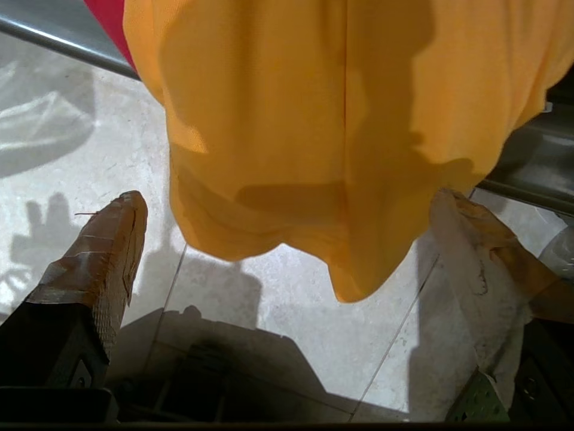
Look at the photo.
Does pixel (138,24) lie farther from the camera than pixel (150,126)? Write 1 for yes and 0 for no.
0

Estimate how far from the lens pixel (161,158) is.
52.8 centimeters.

Estimate the distance between the camera and pixel (565,257).
55.9 centimeters.

Work out how far pixel (228,306) is from the camera's viewpoint.
57.6 centimeters.

Judging from the image, how far is pixel (228,306) from pixel (150,126)?
28.5 centimeters.

